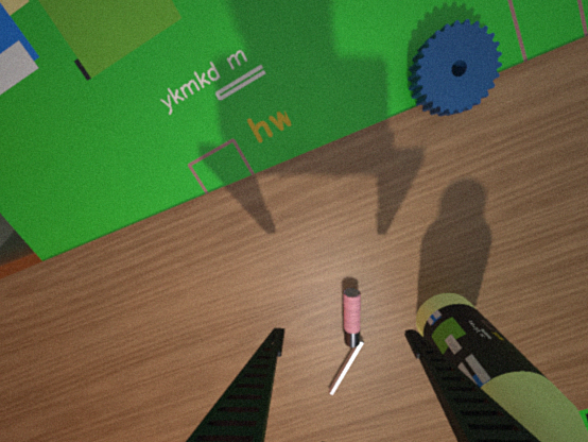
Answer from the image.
point column 439, row 139 camera depth: 16.9 centimeters
the bottle at column 506, row 377 camera distance: 13.1 centimeters
3D distance between point column 219, row 86 and the battery at column 351, row 317: 20.4 centimeters
camera depth of point column 452, row 130: 16.6 centimeters
range to the gear at column 468, row 65: 14.1 centimeters
depth of the battery at column 351, row 317: 20.2 centimeters
point column 219, row 86 distance from viewpoint: 17.2 centimeters
proximity winner point column 34, row 181 vs point column 394, row 58: point column 394, row 58
